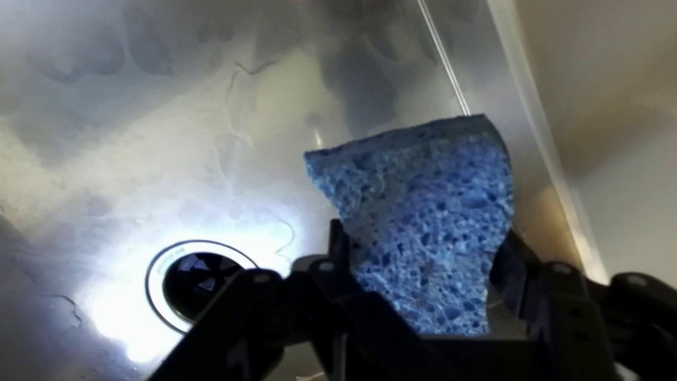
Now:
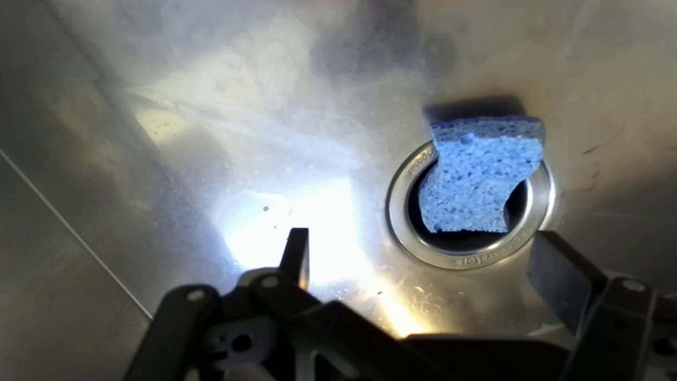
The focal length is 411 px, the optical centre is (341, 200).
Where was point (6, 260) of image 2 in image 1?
out of view
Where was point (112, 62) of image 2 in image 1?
out of view
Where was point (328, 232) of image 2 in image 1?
[109, 316]
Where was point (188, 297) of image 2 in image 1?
on the gripper
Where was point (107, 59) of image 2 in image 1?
out of view
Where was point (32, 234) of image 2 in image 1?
out of view
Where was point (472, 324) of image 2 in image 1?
hidden
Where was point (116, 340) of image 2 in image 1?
out of view
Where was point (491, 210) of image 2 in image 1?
hidden
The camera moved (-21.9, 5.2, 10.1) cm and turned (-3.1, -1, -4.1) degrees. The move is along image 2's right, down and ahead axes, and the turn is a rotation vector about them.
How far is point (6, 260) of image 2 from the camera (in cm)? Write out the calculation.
Match in image 1: out of view, so can't triangulate
Depth ≈ 26.5 cm
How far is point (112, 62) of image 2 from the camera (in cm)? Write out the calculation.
Match in image 1: out of view, so can't triangulate
Depth ≈ 25.5 cm
